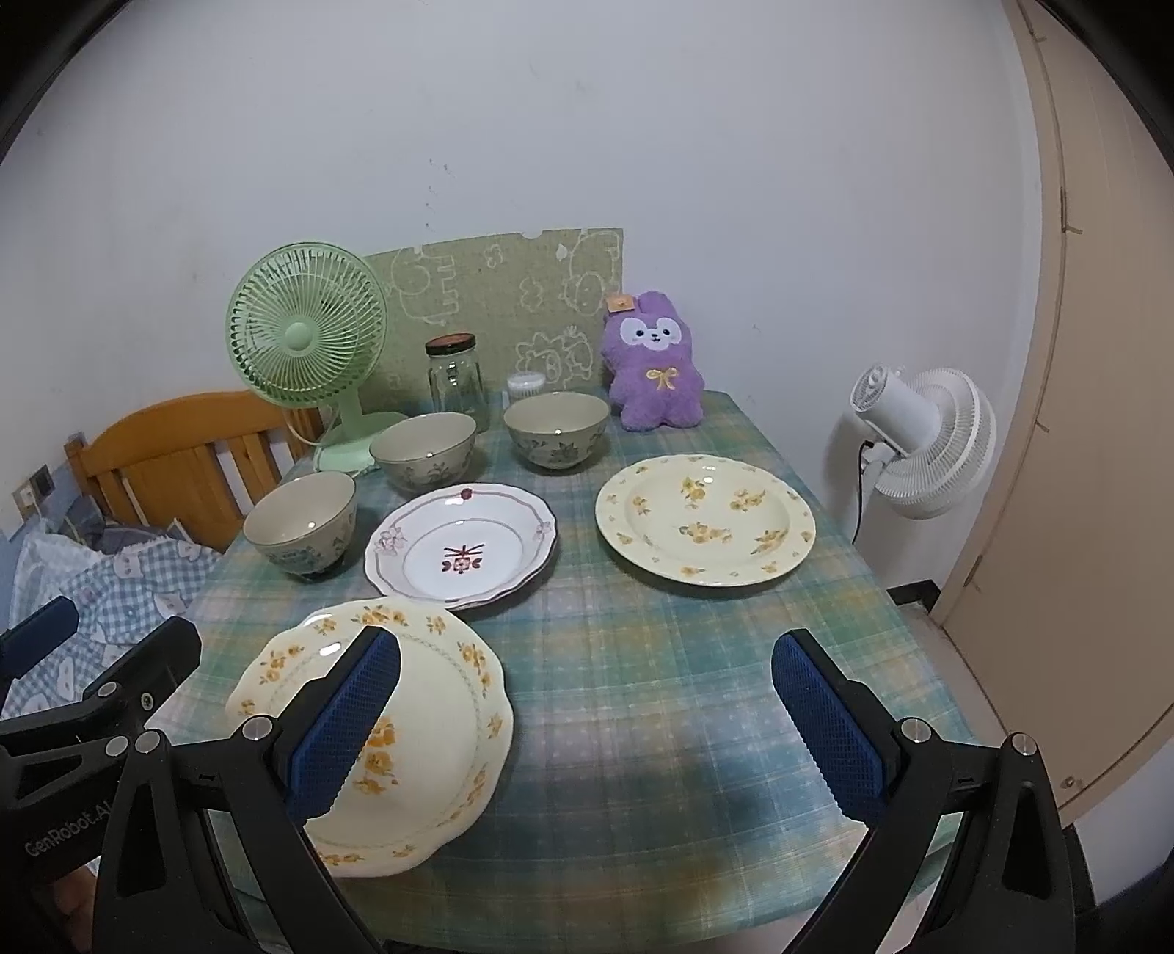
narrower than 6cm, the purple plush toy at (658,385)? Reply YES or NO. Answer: NO
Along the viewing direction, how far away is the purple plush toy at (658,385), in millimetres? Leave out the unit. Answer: 598
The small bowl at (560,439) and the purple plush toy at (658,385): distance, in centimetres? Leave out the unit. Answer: 20.0
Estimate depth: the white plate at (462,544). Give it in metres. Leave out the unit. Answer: 0.420
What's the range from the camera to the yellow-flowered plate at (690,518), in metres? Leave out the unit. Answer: 0.440
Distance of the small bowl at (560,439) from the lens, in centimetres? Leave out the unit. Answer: 47.4
